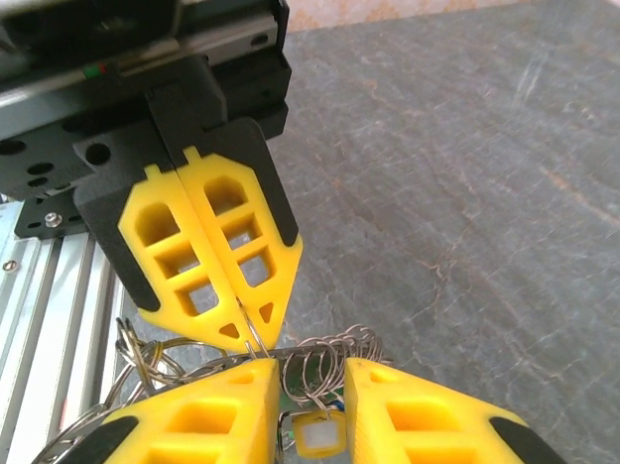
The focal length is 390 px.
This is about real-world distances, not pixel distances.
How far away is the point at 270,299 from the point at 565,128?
43.0cm

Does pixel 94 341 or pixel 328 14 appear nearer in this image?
pixel 94 341

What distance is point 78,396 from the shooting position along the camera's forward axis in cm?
25.8

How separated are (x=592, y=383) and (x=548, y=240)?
0.383 feet

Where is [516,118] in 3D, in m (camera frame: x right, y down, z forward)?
(0.228, -0.126, 0.424)

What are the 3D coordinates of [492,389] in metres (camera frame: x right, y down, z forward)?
(0.118, 0.102, 0.248)

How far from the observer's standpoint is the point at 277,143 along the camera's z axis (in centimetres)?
41.4

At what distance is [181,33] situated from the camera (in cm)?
11.0

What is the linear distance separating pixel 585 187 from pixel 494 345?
19.6 centimetres

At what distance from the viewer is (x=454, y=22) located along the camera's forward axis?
57.8 cm

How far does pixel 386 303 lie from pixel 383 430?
234 millimetres

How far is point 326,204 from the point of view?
1.165ft

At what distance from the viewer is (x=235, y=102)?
5.45 inches

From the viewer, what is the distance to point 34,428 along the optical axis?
247 mm

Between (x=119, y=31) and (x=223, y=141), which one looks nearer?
(x=119, y=31)

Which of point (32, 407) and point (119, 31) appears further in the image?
point (32, 407)

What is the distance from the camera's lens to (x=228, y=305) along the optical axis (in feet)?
0.372

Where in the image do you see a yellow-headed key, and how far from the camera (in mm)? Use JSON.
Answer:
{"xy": [319, 434], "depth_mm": 141}
